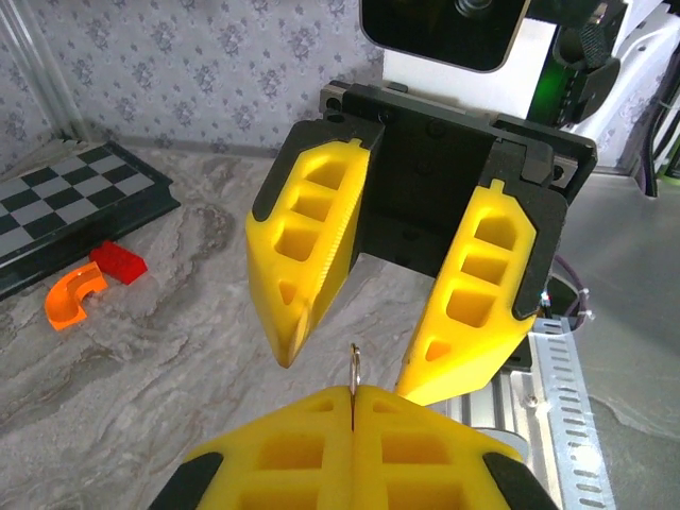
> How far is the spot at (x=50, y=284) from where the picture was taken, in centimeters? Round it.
around 49 centimeters
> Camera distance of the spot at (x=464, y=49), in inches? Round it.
around 5 inches
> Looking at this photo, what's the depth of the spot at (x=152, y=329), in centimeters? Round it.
around 44 centimeters
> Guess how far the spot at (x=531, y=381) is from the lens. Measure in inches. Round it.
around 16 inches
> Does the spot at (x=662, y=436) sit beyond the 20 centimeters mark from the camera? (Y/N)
Y
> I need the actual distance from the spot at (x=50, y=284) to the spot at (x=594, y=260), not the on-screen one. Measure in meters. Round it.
around 0.66 meters
